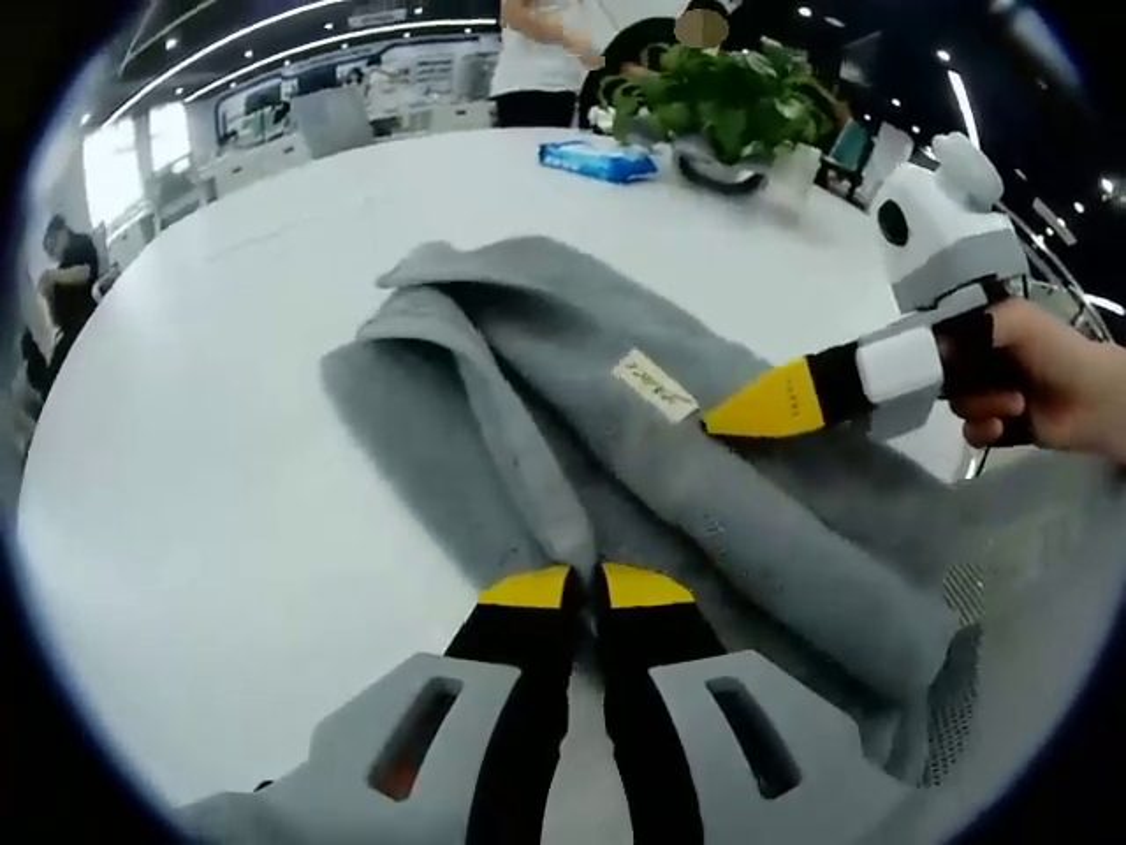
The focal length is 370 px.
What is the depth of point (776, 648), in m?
0.097
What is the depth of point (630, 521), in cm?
12.9
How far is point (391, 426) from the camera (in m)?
0.150
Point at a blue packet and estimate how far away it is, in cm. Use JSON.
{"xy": [599, 161], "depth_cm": 45.0}
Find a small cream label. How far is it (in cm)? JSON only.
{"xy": [655, 384], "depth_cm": 15.8}
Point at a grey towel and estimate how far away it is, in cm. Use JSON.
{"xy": [581, 423], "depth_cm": 15.0}
